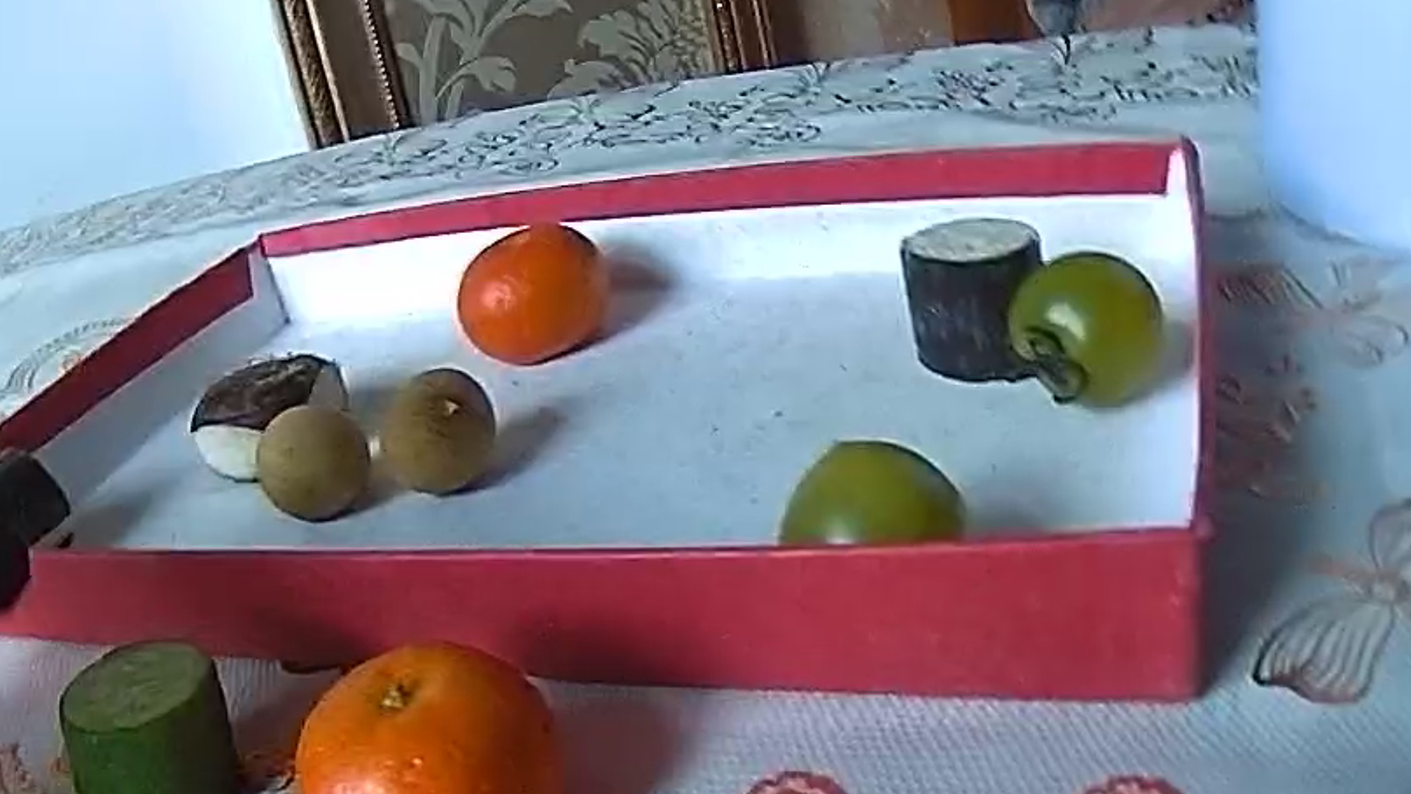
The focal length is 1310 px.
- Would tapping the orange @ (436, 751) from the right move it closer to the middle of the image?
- no
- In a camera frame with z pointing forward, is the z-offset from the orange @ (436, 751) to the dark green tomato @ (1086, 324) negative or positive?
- positive
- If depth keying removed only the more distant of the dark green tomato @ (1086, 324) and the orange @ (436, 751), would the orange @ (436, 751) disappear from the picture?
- no
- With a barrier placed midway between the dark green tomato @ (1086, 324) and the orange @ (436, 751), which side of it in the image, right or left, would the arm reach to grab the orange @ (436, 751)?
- left
